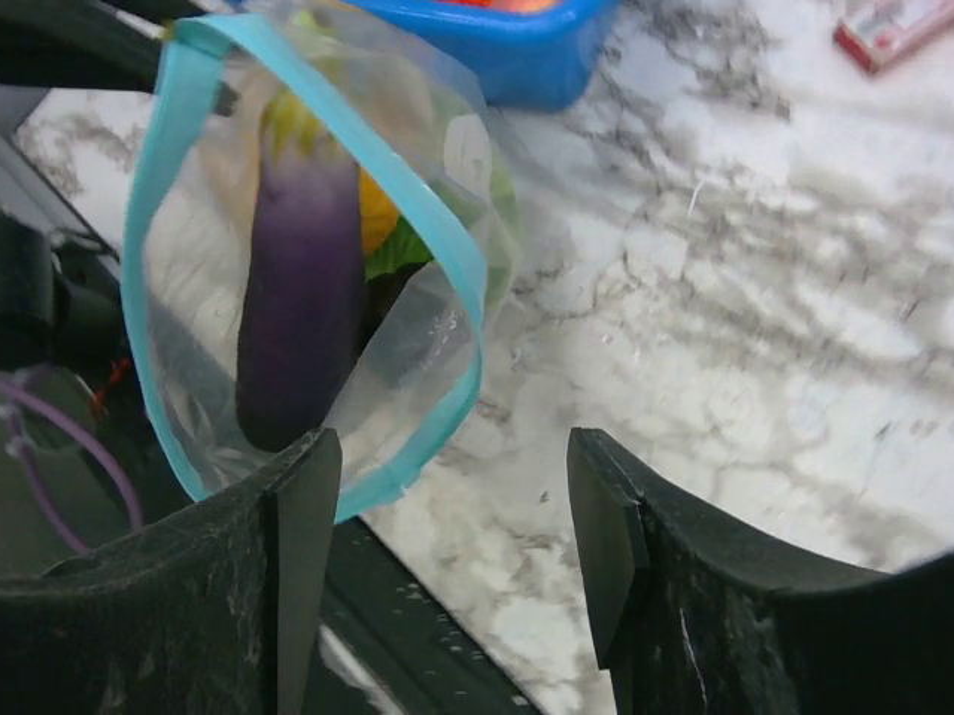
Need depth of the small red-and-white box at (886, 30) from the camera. Roughly 38.9 centimeters
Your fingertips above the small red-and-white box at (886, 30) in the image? Nope
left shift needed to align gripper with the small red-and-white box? Nope
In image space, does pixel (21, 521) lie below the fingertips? Yep
